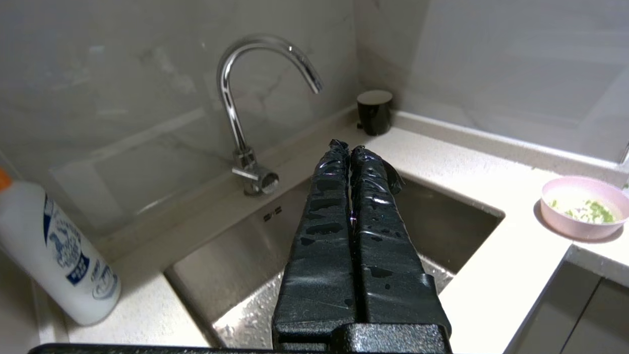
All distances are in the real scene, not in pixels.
Q: distance between the spot at pixel x=92, y=153 and the spot at pixel x=457, y=231?
=> About 28.7 inches.
When you look at this picture and think about how far things are from the camera, which would you say is nearer, the spot at pixel x=307, y=17 or the spot at pixel x=7, y=295?
=> The spot at pixel x=7, y=295.
Find the depth of the spot at pixel x=387, y=26.
=> About 31.7 inches.
What's the camera's distance to the spot at pixel x=92, y=153?
=> About 23.2 inches.
the spot at pixel x=457, y=231 further from lens than the spot at pixel x=74, y=277
=> Yes.
What distance is the spot at pixel x=81, y=110 from the camera at?
=> About 22.0 inches.
